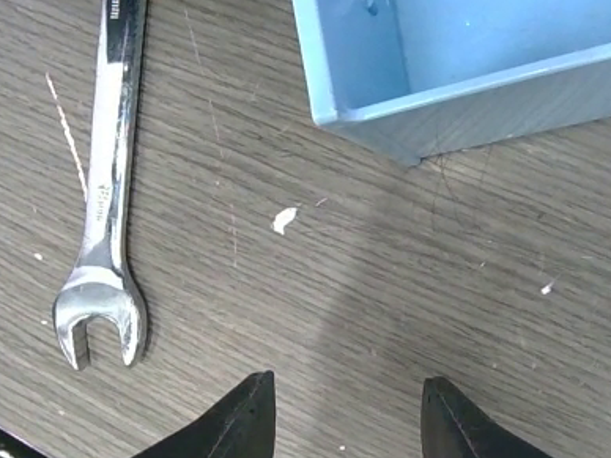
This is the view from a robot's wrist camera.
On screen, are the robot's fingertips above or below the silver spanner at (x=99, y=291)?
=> Below
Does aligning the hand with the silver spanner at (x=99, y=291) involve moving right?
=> No
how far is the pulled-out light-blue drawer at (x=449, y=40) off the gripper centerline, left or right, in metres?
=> 0.028 metres right
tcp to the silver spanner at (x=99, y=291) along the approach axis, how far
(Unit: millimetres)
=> 56 millimetres
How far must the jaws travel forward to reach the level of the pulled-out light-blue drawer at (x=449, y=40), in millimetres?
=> 83 millimetres
